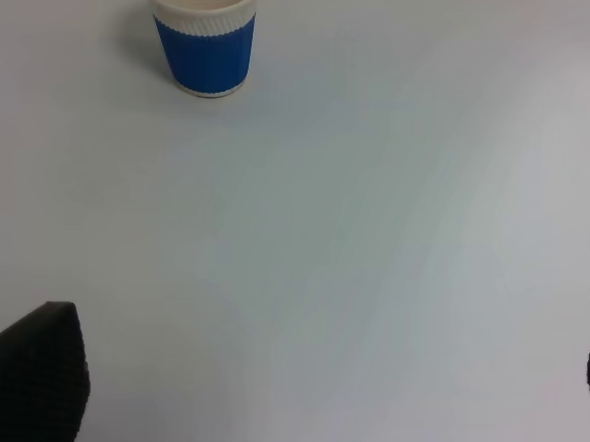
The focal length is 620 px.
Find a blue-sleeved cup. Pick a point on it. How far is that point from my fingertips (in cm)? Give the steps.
Where the fingertips would meet: at (341, 352), depth ≈ 12.0 cm
Blue-sleeved cup: at (201, 22), depth ≈ 31.9 cm
Forward = object depth − fingertip depth = 31.9 − 12.0 = 19.9 cm
Right of the fingertips ≈ -6.7 cm
Down from the fingertips ≈ -12.0 cm
Straight-line distance = √(forward² + right² + down²) = √(19.9² + (-6.7)² + (-12.0)²) = 24.2 cm
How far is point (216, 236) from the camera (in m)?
0.316
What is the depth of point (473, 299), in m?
0.312
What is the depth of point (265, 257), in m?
0.313
